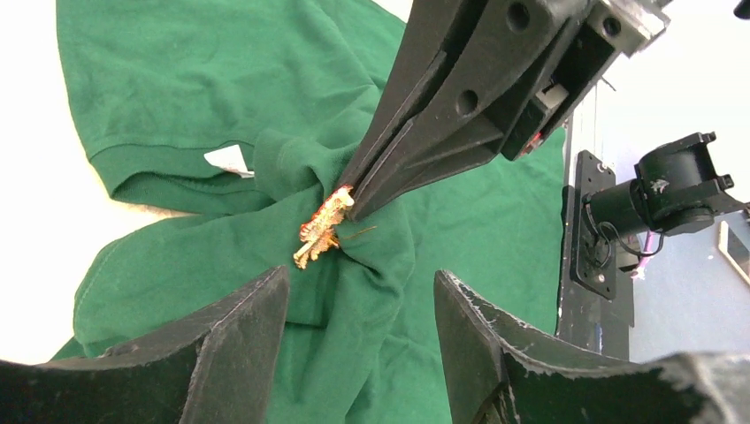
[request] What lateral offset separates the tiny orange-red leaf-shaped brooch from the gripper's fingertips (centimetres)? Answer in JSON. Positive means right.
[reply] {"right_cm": -2.0}
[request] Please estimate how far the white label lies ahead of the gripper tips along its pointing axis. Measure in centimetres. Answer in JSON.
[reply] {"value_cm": 10.0}
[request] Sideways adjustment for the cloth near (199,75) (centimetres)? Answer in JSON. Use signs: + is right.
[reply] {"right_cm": -12.6}
